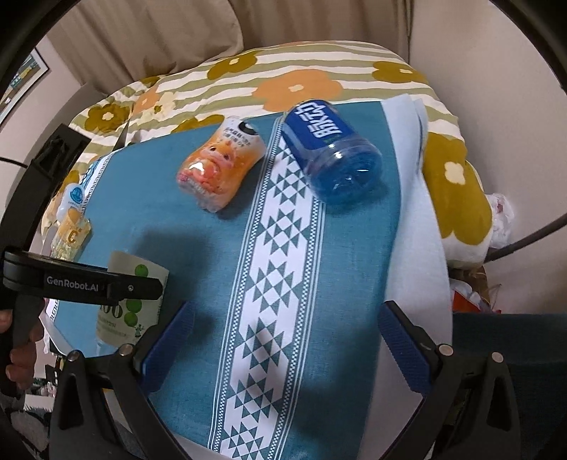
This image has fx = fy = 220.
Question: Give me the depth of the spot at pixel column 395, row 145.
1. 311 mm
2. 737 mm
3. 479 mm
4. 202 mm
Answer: 4

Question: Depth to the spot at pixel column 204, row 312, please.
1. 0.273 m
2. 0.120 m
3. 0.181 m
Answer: 3

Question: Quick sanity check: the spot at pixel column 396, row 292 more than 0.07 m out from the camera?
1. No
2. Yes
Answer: 2

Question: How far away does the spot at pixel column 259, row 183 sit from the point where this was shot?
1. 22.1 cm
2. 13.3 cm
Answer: 1

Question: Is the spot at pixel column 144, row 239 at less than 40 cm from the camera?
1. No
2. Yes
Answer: 2

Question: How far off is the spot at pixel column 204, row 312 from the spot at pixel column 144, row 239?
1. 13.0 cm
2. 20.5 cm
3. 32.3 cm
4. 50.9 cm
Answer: 1

